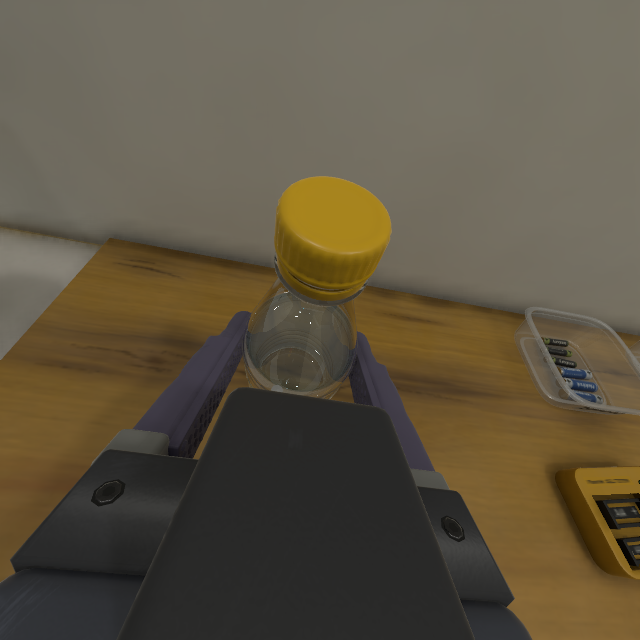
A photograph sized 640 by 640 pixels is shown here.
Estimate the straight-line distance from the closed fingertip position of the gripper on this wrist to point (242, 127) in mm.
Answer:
215

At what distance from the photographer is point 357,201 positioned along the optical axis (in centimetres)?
7.0

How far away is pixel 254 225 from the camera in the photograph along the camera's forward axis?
33.1 centimetres

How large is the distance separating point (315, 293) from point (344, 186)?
0.031 metres

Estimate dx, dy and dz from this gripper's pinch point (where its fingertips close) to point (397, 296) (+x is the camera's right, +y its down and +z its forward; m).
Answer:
(0.132, -0.045, 0.232)

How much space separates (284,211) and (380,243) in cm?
2.5

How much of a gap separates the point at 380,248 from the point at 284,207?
26 mm

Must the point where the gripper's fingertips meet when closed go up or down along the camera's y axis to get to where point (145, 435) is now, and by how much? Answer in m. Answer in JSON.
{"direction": "down", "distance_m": 0.021}

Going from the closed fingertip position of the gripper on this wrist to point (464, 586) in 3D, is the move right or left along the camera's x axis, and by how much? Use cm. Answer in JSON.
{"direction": "right", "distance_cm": 3.8}

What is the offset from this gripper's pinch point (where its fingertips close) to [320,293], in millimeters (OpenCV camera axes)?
(13, -16, -96)

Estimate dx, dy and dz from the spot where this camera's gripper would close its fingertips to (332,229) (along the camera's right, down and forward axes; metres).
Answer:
(0.015, -0.031, -0.105)

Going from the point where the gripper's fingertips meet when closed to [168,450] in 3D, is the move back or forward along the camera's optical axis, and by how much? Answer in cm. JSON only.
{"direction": "back", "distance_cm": 9.8}

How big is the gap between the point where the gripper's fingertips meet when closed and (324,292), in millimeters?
98

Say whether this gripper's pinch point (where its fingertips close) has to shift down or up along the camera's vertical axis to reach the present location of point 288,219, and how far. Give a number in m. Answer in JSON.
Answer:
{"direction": "up", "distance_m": 0.033}

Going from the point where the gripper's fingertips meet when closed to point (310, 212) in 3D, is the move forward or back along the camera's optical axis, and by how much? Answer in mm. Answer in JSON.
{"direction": "back", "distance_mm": 103}

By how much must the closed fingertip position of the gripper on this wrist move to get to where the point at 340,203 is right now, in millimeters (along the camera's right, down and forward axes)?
(18, -39, -99)

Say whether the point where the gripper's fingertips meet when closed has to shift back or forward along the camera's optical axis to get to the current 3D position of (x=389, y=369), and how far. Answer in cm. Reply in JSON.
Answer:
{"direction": "forward", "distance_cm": 15.4}

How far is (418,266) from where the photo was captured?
0.367 m

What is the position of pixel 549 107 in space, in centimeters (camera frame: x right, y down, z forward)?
(19.5, -18.0, 22.1)

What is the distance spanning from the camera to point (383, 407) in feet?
0.334
